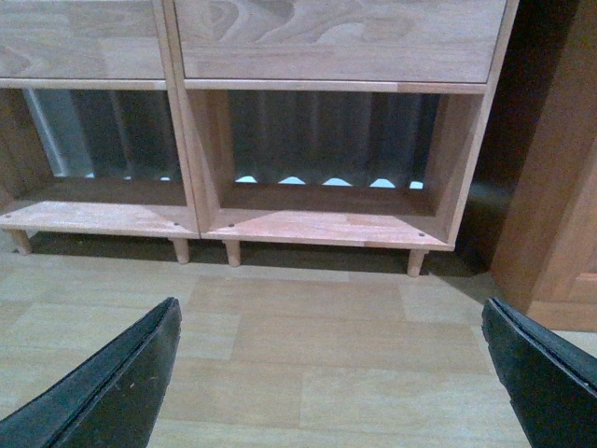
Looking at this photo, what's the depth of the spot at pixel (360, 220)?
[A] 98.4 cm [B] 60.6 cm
[A]
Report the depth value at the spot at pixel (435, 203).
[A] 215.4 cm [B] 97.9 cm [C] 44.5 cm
[B]
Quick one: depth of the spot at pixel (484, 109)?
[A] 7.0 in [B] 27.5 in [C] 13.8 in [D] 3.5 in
[B]
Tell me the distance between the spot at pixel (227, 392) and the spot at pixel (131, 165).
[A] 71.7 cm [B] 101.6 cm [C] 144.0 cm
[A]
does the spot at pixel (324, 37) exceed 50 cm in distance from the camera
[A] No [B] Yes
[B]
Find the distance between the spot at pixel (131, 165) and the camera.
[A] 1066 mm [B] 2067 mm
[A]
